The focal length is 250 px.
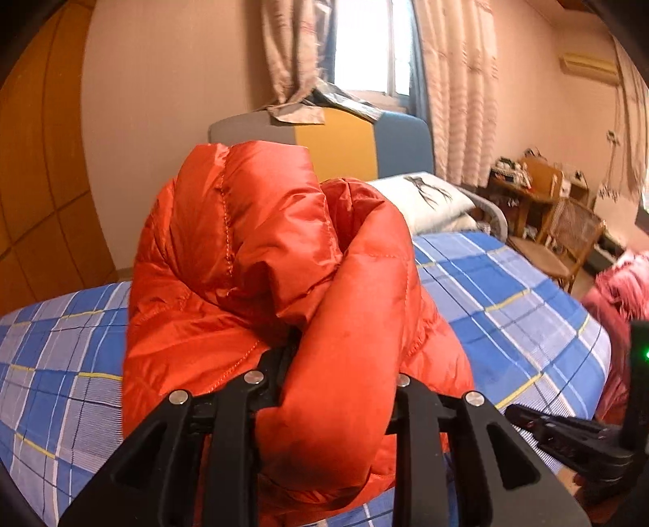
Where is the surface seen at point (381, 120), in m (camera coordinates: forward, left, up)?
(1.054, -0.291, 0.759)

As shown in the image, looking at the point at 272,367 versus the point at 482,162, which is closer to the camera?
the point at 272,367

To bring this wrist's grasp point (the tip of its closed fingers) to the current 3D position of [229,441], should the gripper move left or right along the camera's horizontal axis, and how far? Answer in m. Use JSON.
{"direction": "left", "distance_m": 0.023}

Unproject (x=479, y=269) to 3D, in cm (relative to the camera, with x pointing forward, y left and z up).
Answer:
(47.7, -34.6, 0.7)

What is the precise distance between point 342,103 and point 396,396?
4.219ft

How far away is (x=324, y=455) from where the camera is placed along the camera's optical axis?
0.056 m

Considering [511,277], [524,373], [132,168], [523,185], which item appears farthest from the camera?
[523,185]

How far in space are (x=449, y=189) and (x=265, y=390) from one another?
1.131 meters

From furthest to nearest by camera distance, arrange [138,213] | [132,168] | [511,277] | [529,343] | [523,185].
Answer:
[523,185], [138,213], [132,168], [511,277], [529,343]

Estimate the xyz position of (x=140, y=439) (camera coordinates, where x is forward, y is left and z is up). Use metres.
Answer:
(0.042, 0.050, -0.045)

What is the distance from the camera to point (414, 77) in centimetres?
106.7

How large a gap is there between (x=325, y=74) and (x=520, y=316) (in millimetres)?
1378

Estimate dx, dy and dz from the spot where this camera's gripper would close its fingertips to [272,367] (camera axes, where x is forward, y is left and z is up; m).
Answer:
(-0.047, 0.018, 0.001)

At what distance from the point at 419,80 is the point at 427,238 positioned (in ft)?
3.786

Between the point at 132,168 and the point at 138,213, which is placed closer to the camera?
the point at 132,168

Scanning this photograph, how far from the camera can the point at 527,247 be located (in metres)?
0.994

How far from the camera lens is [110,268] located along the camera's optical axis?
1.227 metres

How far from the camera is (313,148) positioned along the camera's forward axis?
1015mm

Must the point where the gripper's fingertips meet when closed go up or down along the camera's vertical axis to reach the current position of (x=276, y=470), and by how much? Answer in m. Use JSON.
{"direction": "down", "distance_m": 0.025}

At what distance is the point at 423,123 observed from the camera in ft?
3.720

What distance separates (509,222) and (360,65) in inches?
58.89

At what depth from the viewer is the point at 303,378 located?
0.223 ft

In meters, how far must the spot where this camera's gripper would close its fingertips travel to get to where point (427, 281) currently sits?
0.366

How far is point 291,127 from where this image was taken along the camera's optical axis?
961 mm

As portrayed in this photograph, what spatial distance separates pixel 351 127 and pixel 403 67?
2.424 feet

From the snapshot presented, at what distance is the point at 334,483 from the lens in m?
0.056

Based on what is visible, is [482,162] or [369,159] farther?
[482,162]
